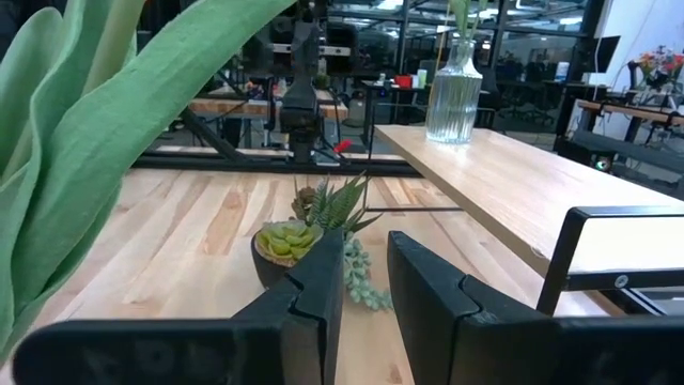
**Which direction, left or right, do you sweep the vase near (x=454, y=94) to get it closer to the gripper, as the camera sees it?**
Left

**Which side of the vase do I nudge, left or right, so it ends up closer to the middle of the image?**
Right

